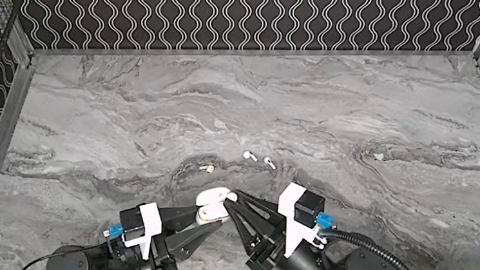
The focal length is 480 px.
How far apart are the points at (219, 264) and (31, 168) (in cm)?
44.8
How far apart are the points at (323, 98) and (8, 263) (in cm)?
75.1
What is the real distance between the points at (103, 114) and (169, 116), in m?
0.154
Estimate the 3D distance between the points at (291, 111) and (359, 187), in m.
0.237
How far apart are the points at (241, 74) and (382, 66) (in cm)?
35.6
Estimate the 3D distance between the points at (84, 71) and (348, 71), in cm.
65.6
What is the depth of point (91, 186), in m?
0.993
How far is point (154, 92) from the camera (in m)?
1.154
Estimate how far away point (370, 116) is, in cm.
111.0
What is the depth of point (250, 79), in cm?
117.9
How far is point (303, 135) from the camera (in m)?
1.075
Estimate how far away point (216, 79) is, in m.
1.182
